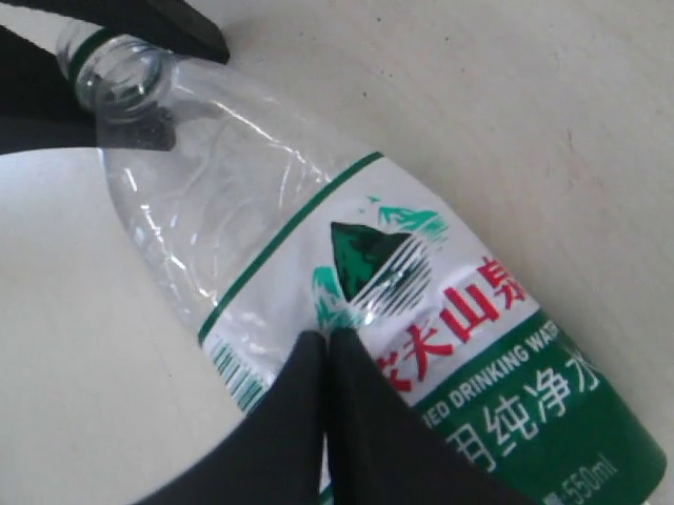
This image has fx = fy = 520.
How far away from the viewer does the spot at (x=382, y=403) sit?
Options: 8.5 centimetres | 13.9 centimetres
8.5 centimetres
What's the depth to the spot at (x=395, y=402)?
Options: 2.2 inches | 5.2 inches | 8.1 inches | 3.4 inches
3.4 inches
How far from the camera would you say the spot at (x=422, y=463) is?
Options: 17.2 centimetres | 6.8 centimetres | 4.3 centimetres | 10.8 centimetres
6.8 centimetres
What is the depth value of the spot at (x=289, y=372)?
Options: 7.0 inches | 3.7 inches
3.7 inches
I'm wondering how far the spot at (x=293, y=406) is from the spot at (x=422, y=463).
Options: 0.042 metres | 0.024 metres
0.024 metres
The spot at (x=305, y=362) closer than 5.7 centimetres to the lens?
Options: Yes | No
No
